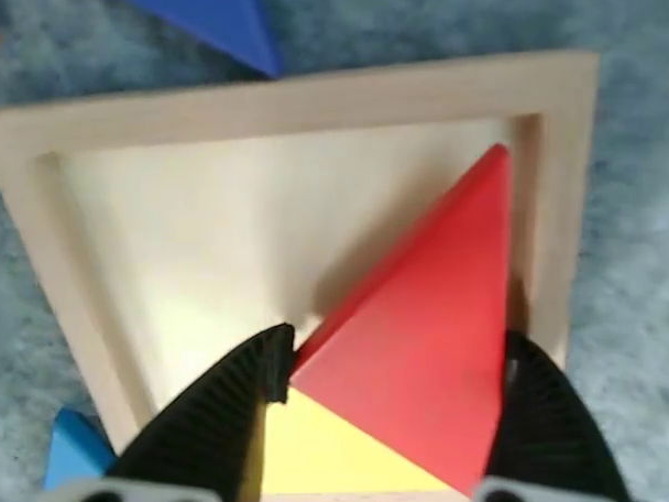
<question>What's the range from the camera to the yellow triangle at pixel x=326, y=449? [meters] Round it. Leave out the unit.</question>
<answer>0.14</answer>
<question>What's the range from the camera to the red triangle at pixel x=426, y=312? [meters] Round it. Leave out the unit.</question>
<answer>0.10</answer>
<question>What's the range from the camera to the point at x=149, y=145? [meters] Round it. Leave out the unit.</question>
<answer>0.11</answer>
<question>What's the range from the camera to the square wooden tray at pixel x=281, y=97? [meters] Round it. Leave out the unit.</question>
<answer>0.09</answer>
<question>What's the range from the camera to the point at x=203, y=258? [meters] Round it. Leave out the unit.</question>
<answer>0.12</answer>
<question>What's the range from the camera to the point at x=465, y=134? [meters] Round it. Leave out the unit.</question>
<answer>0.10</answer>
